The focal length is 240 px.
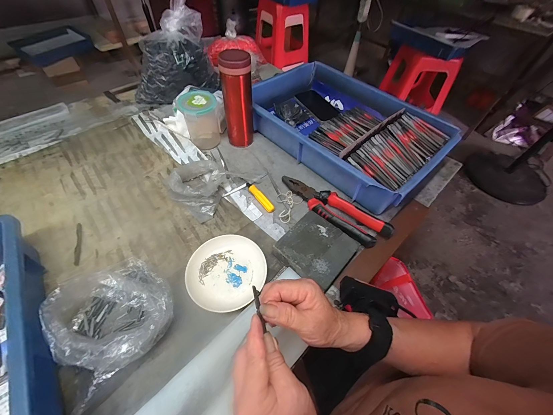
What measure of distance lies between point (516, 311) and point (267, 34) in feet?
7.89

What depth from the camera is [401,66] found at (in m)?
1.67

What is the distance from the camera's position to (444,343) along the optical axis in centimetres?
28.3

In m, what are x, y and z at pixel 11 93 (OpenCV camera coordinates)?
(-1.927, -0.831, 1.758)

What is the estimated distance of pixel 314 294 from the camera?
10.17 inches

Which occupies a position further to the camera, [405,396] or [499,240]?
[499,240]

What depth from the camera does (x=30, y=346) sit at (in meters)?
0.25

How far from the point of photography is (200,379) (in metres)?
0.29

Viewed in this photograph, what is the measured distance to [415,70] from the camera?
1612mm

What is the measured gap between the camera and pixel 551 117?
177.6cm

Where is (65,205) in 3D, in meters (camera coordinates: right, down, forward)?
(-0.389, -0.003, 0.447)

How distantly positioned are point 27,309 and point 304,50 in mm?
2393

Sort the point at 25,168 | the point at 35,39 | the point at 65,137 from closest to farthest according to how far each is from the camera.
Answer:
1. the point at 25,168
2. the point at 65,137
3. the point at 35,39

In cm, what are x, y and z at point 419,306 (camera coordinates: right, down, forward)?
(47.7, 32.9, 80.5)

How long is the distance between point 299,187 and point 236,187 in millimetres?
128

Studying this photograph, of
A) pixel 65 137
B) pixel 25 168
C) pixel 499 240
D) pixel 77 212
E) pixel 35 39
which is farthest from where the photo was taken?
pixel 35 39

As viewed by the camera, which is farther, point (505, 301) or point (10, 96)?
point (10, 96)

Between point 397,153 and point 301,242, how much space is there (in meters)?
0.29

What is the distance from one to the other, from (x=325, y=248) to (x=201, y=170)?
300 millimetres

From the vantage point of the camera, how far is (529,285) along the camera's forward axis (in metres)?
1.07

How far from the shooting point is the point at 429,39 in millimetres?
1480

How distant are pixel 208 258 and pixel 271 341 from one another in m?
0.19

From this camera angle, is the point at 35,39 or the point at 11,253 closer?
the point at 11,253
